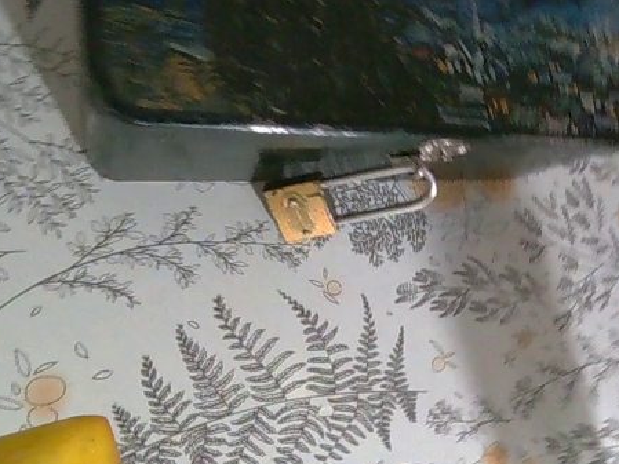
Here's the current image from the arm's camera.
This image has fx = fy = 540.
Input: In the wrist camera image, what side-to-side and up-down translation aligns the tool tip with the dark blue starry-painting box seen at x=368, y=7? Answer in centimetres. Digits only. Use signs: + is right and up.
Output: [-0.4, 6.4]
Input: fingers to the small brass padlock how far
Answer in centimetres. Digits only.
Output: 15.1
Input: Along the gripper's forward direction, how far do the fingertips have left to the dark blue starry-painting box? Answer in centimetres. Digits only.
Output: 13.5
